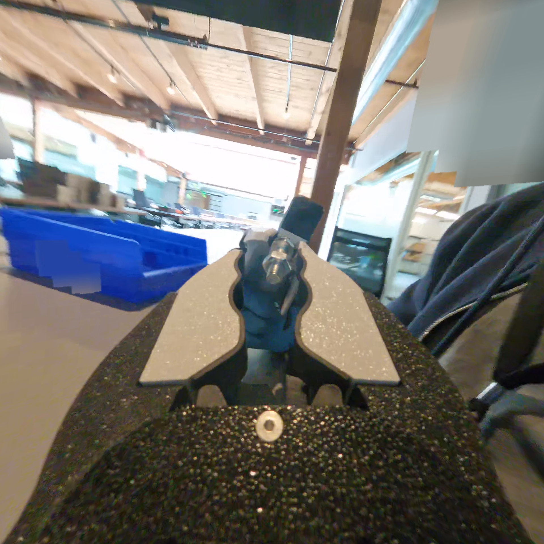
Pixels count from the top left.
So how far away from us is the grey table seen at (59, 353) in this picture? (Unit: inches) About 9.0 inches.
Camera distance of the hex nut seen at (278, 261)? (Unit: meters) About 0.144 meters.
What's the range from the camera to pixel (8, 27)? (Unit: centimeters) About 384.1 centimeters.
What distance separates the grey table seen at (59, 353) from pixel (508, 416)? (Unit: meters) About 0.371 meters.
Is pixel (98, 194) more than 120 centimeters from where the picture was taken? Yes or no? Yes.
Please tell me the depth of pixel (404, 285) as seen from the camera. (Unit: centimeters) About 445.2 centimeters.
